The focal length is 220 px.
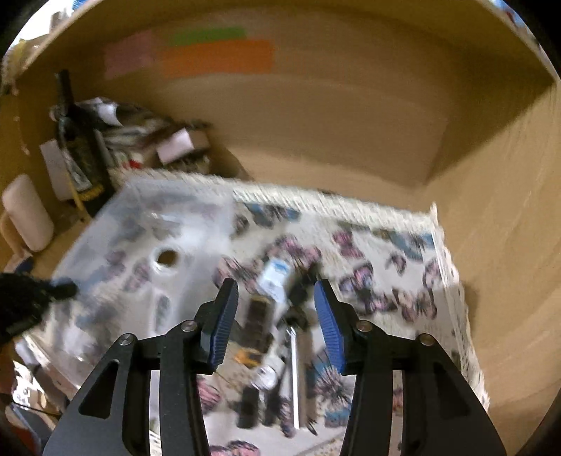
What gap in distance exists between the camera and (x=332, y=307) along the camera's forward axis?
0.291ft

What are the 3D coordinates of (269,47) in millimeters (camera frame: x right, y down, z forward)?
(-9, -291, 247)

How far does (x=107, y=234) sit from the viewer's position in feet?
0.91

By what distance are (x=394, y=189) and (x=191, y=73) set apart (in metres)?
0.45

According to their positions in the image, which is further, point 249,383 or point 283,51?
point 283,51

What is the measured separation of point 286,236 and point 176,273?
16.0 cm

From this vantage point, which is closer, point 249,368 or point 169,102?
point 249,368

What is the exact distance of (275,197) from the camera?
0.35m

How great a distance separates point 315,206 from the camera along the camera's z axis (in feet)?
1.13

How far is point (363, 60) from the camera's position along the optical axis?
0.768 ft

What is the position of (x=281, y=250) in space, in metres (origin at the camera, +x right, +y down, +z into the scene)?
(0.009, 0.024, 0.289)

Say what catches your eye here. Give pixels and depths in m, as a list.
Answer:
- butterfly cloth (386, 281): 0.258 m

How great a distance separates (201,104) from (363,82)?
28.5cm

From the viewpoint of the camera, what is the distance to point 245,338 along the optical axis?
199 millimetres

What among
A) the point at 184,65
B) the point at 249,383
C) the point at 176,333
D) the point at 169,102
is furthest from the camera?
the point at 169,102

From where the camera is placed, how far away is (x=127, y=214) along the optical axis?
311mm

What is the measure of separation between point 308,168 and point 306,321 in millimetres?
279

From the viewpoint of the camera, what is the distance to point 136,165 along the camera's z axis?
314mm
